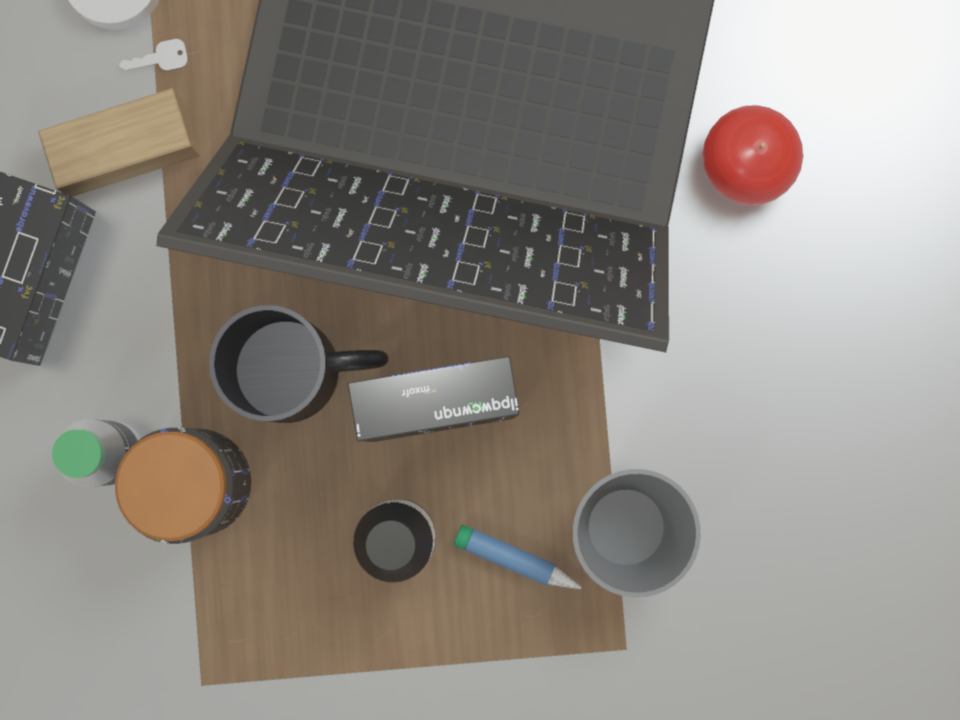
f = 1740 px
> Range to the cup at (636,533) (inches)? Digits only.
46.2
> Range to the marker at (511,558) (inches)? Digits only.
45.7
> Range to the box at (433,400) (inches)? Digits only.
39.4
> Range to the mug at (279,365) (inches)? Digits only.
46.4
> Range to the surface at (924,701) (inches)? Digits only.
46.2
